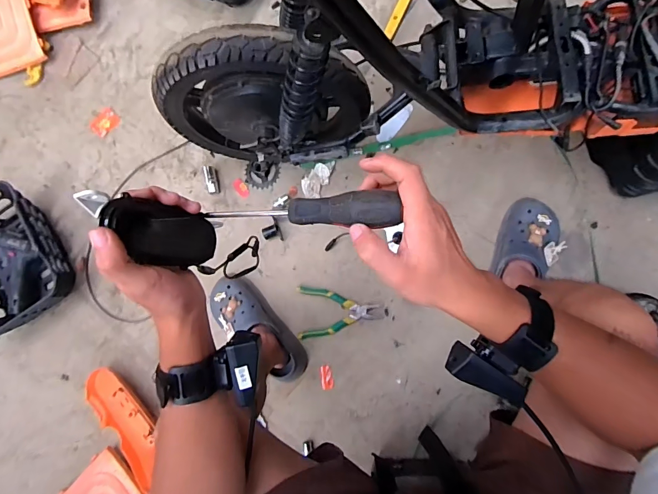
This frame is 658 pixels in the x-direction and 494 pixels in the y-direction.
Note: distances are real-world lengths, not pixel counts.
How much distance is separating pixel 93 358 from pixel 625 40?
1253mm

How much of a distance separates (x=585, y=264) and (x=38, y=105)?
1.42 meters

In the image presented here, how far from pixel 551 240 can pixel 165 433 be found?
0.76 m

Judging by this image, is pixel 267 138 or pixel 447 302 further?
pixel 267 138

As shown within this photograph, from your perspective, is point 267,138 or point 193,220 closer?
point 193,220

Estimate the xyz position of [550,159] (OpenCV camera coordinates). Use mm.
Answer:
(486, -193, 853)

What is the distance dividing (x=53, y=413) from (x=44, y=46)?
3.177 feet

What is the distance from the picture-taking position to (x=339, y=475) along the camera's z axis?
53.5 centimetres

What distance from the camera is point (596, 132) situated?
636 mm

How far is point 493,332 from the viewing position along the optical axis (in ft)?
1.07

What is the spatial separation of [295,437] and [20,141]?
106.4 centimetres

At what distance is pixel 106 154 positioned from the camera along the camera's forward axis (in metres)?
1.02

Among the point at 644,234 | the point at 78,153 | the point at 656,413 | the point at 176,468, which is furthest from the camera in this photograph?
the point at 78,153

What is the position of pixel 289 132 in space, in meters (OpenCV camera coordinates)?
(-0.063, -0.181, 0.615)

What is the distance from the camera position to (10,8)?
1.06 metres

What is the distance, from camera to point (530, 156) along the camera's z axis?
86.4 cm

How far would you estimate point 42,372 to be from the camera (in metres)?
0.98

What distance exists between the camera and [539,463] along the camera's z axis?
420 mm

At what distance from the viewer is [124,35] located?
3.513 feet

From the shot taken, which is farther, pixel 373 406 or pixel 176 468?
pixel 373 406

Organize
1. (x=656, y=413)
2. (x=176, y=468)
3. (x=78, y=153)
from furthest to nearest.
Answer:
(x=78, y=153) → (x=176, y=468) → (x=656, y=413)

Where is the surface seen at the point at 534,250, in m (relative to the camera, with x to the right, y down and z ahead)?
(0.411, 0.006, 0.778)

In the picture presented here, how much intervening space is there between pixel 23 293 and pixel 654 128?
1.36m
